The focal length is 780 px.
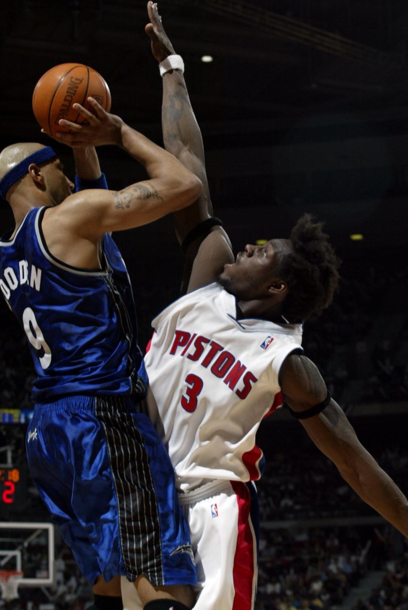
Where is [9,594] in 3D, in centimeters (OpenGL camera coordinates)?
(-275, -408, -1103)

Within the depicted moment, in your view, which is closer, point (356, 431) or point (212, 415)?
point (212, 415)

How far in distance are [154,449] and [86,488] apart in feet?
1.05

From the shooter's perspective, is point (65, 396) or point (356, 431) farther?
point (356, 431)

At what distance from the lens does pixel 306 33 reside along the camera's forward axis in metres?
16.7

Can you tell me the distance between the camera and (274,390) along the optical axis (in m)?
3.18

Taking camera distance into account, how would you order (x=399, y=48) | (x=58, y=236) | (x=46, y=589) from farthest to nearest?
1. (x=399, y=48)
2. (x=46, y=589)
3. (x=58, y=236)

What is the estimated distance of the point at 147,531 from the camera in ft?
9.19

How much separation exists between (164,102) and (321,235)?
1.05m

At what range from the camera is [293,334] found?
10.8 feet

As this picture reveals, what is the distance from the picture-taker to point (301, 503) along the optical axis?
688 inches

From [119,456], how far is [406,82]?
1787 centimetres

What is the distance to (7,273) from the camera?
3.12 meters

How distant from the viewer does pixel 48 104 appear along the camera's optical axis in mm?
3059

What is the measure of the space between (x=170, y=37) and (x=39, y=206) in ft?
48.1

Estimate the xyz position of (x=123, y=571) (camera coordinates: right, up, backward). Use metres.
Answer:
(-0.28, -0.94, -2.76)

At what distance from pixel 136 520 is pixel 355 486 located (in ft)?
3.29

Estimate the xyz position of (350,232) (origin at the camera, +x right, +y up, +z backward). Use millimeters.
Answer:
(3829, 1895, -20359)

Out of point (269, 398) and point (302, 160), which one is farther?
point (302, 160)

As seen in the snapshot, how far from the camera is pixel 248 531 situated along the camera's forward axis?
3244 mm

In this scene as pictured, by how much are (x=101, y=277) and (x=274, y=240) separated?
84 cm

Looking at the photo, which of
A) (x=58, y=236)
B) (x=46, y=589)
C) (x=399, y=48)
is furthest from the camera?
(x=399, y=48)

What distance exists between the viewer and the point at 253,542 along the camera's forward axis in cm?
326
